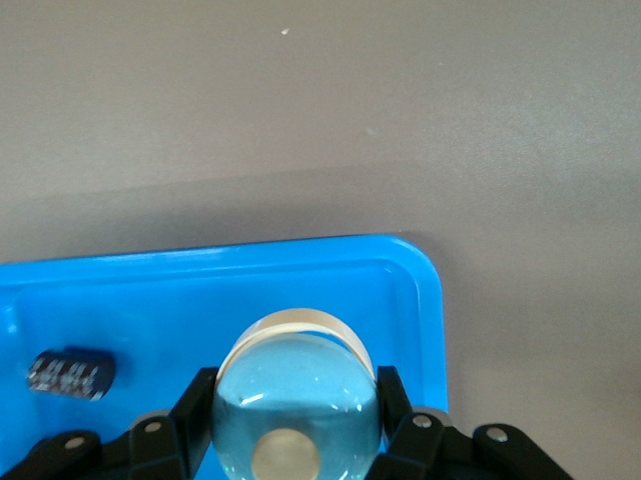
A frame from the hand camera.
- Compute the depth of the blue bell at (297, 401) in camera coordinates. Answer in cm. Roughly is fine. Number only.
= 12
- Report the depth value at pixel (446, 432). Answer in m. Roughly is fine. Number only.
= 0.11
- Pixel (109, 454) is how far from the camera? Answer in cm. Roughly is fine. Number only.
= 11
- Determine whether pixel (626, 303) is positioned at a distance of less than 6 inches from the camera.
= No
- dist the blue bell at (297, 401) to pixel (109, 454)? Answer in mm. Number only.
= 53
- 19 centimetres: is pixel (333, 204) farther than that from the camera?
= Yes
